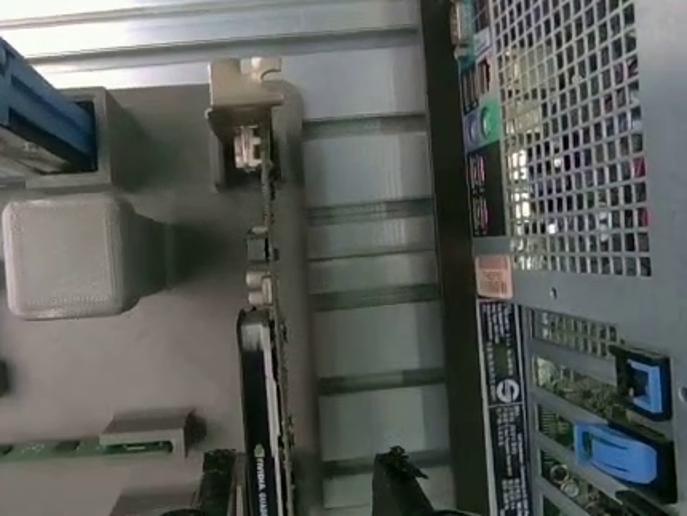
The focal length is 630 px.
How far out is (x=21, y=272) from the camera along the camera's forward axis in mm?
139

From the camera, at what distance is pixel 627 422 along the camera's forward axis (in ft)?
0.567

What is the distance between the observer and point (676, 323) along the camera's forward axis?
152mm

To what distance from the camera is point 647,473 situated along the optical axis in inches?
6.37

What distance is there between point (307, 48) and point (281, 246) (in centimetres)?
9.3

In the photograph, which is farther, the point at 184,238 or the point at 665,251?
the point at 184,238

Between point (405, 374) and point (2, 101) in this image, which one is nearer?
point (2, 101)

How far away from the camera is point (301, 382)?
0.290 m

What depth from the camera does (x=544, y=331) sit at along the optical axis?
26.5 centimetres

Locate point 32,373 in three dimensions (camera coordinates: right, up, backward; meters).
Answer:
(-0.142, -0.053, -0.272)

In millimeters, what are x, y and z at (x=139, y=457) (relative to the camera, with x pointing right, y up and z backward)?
(-86, -85, -257)

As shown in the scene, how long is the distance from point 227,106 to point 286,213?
0.123 meters

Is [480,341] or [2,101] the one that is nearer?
[2,101]

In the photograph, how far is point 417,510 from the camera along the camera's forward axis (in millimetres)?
117

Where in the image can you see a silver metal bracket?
[242,127]

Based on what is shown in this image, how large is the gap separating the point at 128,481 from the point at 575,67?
9.57 inches

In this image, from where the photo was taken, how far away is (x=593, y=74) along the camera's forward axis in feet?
0.589

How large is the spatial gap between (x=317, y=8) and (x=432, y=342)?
16.5 cm
